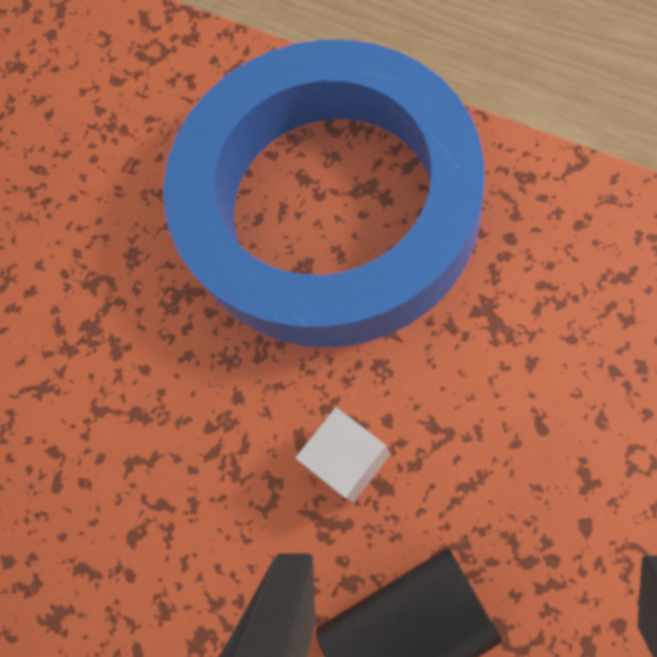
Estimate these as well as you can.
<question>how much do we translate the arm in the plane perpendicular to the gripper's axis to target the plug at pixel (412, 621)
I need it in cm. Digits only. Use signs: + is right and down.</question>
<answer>-1.2, +4.4</answer>
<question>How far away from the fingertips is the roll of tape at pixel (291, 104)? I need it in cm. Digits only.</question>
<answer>19.9</answer>
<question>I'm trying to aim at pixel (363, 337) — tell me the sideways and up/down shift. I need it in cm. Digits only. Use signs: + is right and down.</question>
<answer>-3.0, -2.2</answer>
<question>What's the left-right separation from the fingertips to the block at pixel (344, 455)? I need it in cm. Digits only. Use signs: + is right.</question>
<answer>-3.4</answer>
